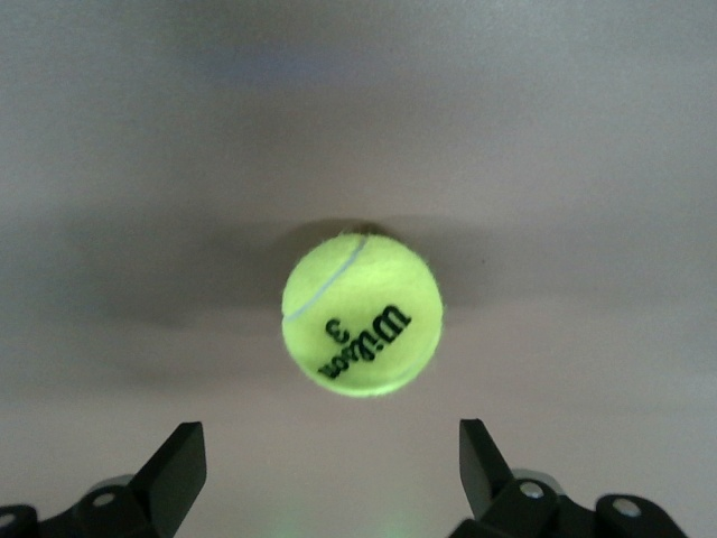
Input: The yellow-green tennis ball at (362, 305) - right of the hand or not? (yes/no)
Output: yes
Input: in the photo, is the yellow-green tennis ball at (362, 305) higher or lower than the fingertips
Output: higher
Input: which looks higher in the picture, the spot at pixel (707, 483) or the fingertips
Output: the fingertips
